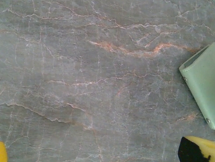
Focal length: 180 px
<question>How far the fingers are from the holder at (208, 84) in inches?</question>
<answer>Distance is 9.0 inches.</answer>
